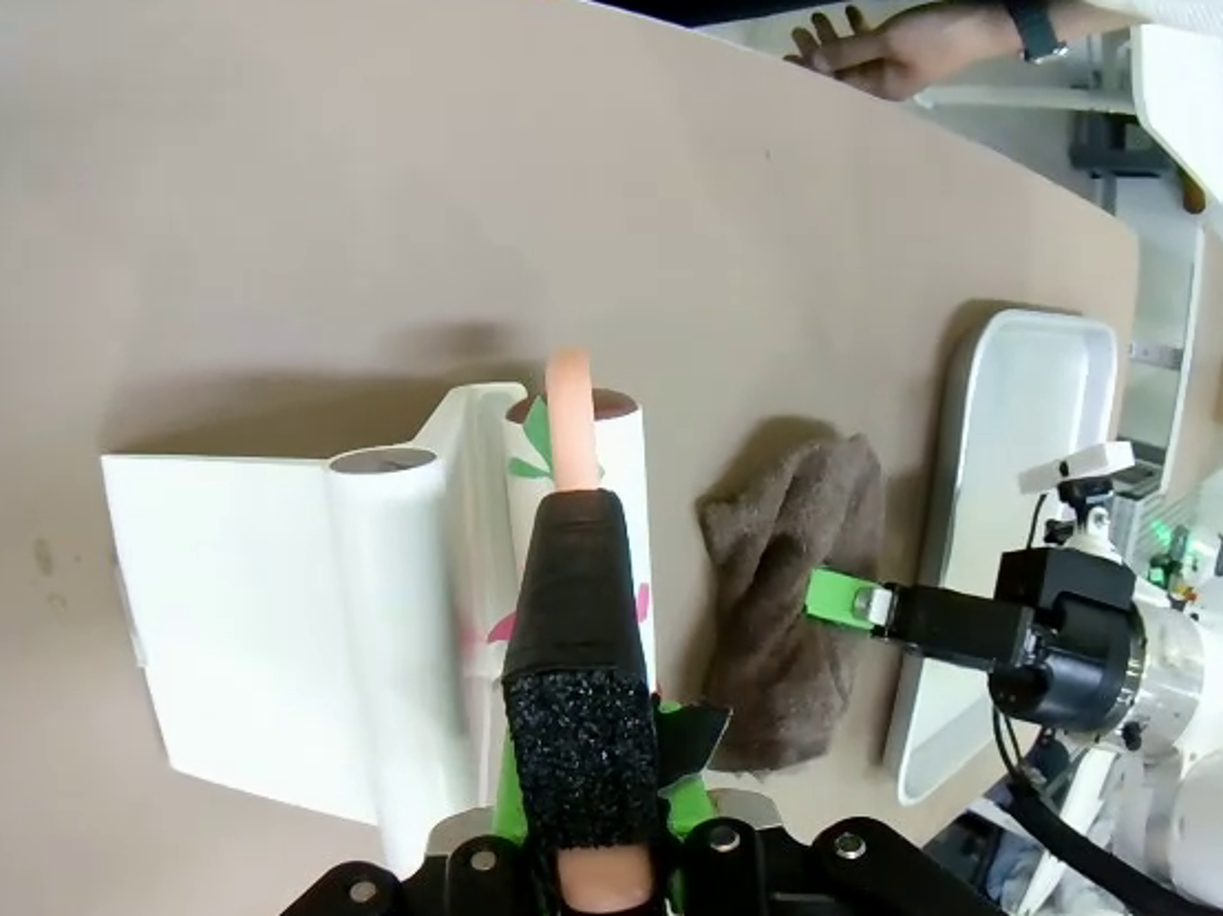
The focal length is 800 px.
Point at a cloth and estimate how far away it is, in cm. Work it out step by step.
Pixel: (780, 669)
Edges: (791, 451), (791, 764)
Apparent size = 764 − 451 = 313 px
True size ≈ 14.7 cm
Depth = focal length × true size / apparent size = 800 × 14.7 / 313 = 37.6 cm
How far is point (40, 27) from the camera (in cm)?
13.6
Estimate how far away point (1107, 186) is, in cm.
280.5
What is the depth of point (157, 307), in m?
0.188
